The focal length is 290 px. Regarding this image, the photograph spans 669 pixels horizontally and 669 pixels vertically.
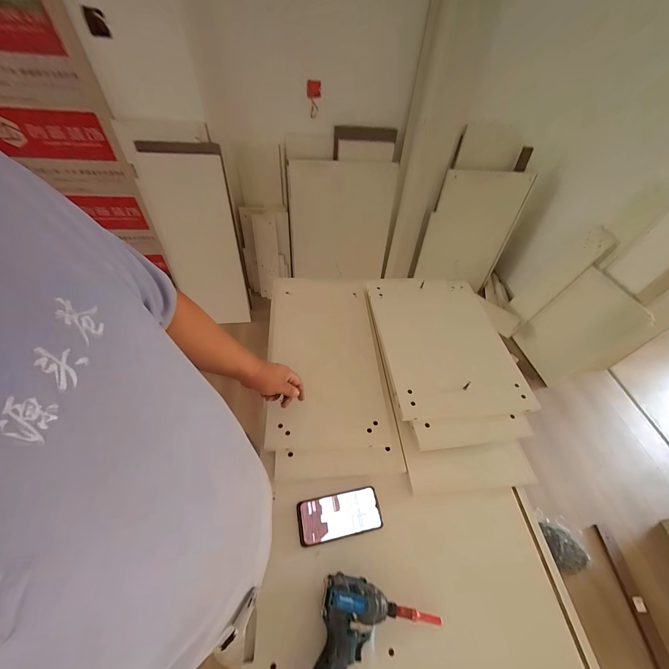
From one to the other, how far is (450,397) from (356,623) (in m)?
0.459

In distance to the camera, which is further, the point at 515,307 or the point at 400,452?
the point at 515,307

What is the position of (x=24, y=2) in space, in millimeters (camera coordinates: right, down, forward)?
(-1290, -1382, 1195)

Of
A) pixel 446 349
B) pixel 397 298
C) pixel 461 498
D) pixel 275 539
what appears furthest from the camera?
pixel 397 298

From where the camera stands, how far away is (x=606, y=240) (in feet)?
5.514

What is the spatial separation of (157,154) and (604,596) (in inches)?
108.48

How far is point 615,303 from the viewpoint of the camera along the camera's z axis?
1.656 metres

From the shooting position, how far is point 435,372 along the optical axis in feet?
2.394

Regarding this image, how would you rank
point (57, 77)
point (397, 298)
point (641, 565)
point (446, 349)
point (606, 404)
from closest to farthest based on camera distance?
point (446, 349) < point (397, 298) < point (57, 77) < point (641, 565) < point (606, 404)

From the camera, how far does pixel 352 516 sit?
1.880 ft

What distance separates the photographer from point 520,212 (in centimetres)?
214.8

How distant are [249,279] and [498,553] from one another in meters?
1.747

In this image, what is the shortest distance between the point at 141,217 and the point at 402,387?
187.5 cm

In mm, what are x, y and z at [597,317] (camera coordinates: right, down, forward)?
(1566, -99, 1714)

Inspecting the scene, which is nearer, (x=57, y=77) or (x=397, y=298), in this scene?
(x=397, y=298)

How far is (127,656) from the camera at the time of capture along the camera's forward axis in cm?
21.4

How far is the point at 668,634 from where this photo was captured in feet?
4.499

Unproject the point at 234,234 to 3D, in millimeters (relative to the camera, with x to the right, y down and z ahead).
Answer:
(-568, -568, 1628)

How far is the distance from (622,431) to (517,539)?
1.866 meters

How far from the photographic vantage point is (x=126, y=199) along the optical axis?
5.546 ft

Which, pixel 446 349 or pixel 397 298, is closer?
pixel 446 349

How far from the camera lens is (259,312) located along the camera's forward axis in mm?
1895

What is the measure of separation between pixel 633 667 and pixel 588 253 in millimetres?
1957
